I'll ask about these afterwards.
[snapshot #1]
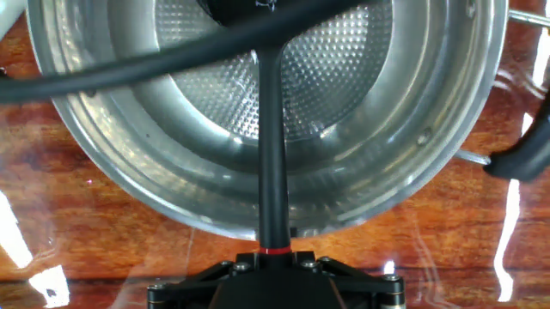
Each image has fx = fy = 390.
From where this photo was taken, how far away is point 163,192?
About 295 millimeters from the camera.
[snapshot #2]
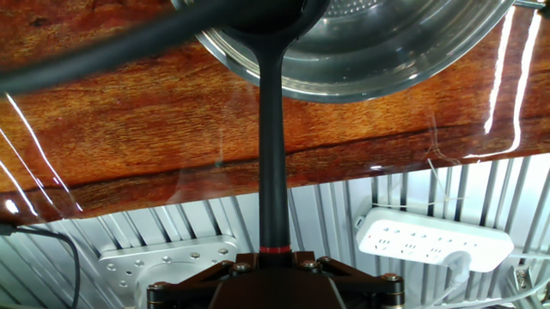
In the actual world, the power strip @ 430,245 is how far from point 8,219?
I get 626 millimeters.
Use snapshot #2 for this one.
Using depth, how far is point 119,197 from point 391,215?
~390 millimeters
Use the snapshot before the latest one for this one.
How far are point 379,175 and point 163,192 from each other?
Just about 164 millimeters.
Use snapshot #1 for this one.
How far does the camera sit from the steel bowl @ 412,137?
Depth: 286 millimeters.
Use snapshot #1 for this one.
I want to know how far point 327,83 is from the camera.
It's 330 millimeters away.
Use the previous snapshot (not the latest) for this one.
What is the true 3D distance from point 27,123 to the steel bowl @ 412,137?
354 millimeters or so.
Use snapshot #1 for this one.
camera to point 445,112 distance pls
Roughly 265 millimeters from the viewpoint.
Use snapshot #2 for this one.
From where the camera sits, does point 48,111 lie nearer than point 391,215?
Yep
